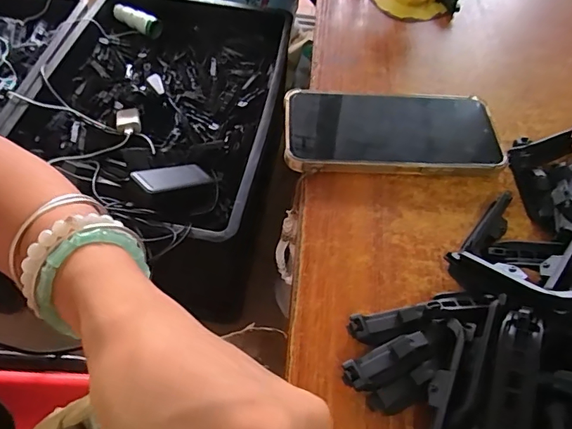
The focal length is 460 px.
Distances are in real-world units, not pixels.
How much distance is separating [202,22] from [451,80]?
28.56 inches

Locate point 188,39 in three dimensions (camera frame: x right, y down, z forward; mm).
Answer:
(-215, -387, 1004)

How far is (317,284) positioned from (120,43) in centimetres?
86.2

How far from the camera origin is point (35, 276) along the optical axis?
213mm

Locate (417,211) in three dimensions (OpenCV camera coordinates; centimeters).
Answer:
(9.5, -0.2, 33.1)

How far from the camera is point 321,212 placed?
1.057 feet

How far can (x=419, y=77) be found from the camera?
16.83 inches

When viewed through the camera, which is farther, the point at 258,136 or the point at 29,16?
the point at 29,16

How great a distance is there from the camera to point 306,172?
34.2 centimetres

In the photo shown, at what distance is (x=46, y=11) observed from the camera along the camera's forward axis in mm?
965

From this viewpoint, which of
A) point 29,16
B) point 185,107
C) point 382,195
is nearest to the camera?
point 382,195

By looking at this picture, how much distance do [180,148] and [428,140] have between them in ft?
1.767

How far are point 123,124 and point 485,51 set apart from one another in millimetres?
601

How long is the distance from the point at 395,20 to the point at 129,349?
432mm

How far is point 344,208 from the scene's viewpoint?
327mm

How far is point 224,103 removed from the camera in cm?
87.6

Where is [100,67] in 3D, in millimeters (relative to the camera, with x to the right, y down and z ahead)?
(-372, -293, 912)

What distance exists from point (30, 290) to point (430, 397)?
0.208 meters

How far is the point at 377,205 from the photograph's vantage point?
0.333 meters

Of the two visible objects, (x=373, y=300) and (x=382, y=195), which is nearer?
(x=373, y=300)

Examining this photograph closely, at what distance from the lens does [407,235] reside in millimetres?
319

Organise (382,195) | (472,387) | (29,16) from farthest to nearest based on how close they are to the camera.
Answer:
(29,16) → (382,195) → (472,387)

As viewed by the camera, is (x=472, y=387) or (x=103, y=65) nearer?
(x=472, y=387)
